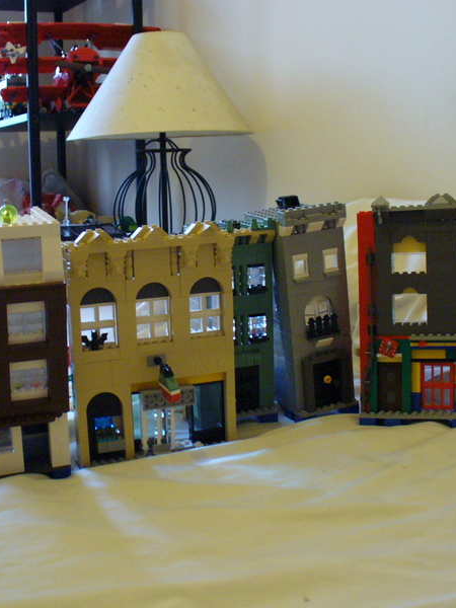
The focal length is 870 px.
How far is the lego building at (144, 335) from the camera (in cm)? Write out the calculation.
Edges: (149, 226), (149, 454)
Actual size ≈ 20.9 cm
Apparent size = 454 - 226 = 228 px
Distance = focal length * actual size / apparent size = 870 * 20.9 / 228 = 79.8 cm
